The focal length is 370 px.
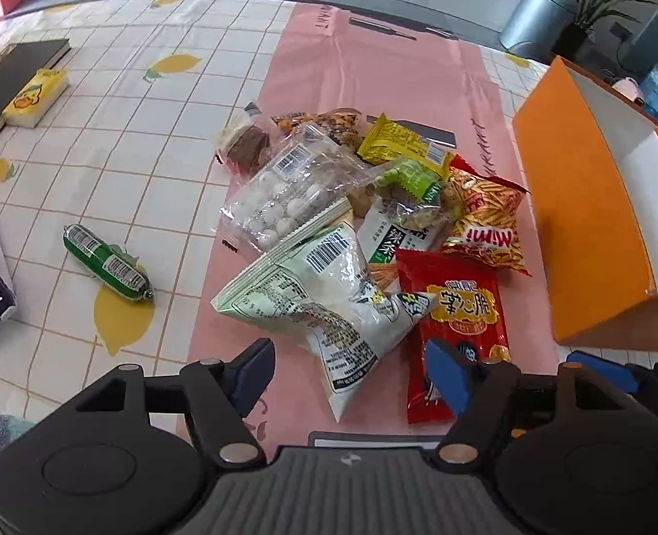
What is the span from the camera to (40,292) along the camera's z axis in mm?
221

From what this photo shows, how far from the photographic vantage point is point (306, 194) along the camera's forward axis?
25.7 centimetres

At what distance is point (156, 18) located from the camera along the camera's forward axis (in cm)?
38.6

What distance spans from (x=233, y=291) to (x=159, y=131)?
0.193m

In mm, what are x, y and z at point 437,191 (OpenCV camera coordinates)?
(79, -55, 259)

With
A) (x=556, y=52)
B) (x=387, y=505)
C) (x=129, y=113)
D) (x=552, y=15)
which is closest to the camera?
(x=387, y=505)

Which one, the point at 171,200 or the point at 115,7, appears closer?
the point at 171,200

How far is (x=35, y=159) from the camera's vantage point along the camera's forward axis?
266mm

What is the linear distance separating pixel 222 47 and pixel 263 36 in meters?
0.055

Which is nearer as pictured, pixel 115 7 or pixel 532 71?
pixel 115 7

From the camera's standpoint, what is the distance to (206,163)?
297mm

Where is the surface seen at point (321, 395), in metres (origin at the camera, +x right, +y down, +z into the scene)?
(-0.006, 0.083, 0.232)

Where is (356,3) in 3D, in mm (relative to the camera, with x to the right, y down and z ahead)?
(98, -1097, 1267)

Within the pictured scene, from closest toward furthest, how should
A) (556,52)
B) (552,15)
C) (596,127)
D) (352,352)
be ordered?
(352,352), (596,127), (552,15), (556,52)

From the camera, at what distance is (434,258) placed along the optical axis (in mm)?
272

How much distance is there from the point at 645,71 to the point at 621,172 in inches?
94.40

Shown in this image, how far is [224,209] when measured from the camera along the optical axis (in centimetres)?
26.1

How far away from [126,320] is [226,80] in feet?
0.857

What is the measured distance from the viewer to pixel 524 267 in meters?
0.287

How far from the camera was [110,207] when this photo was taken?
0.263m

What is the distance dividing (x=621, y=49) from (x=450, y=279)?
103.05 inches

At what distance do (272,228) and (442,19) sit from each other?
5.413ft
